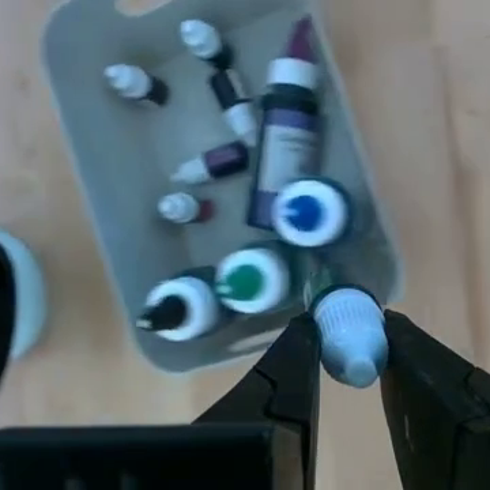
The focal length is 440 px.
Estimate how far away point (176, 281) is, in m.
0.196
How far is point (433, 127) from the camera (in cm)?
25.7
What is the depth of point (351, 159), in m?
0.268
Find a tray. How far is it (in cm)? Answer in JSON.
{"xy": [97, 128], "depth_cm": 23.8}
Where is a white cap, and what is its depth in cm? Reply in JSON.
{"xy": [351, 324], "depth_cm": 9.2}
